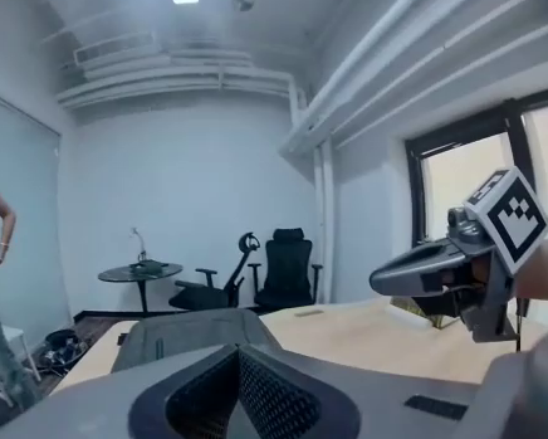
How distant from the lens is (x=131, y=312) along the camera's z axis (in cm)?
166.4

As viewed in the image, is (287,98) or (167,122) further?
(287,98)

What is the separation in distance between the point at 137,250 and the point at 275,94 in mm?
2397

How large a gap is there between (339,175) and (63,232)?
10.542ft

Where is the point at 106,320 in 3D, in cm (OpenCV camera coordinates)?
(-196.9, 115.6, 149.7)

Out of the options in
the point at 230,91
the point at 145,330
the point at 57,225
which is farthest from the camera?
the point at 230,91

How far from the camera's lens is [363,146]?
1.715m

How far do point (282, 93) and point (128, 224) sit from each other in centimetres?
227.7

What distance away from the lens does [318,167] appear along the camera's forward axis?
209.0 cm

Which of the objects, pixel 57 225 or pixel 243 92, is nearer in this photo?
pixel 57 225

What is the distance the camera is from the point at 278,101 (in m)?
2.343

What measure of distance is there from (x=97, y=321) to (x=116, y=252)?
93.0 centimetres

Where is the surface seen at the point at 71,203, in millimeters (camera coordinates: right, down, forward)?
(-2288, -307, 1457)

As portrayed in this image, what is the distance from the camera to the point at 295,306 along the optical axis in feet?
4.789

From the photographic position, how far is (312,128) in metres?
1.831

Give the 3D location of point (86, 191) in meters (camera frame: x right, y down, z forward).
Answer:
(-2.092, -0.421, 1.545)

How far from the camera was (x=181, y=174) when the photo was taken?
1.927 m

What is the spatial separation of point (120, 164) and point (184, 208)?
3.074ft

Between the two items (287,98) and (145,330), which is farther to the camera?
(287,98)

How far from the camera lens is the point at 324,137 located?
1945mm

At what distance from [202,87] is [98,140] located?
1.372 metres

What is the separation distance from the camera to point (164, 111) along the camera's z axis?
1909 mm

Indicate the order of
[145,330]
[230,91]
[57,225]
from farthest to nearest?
[230,91], [57,225], [145,330]
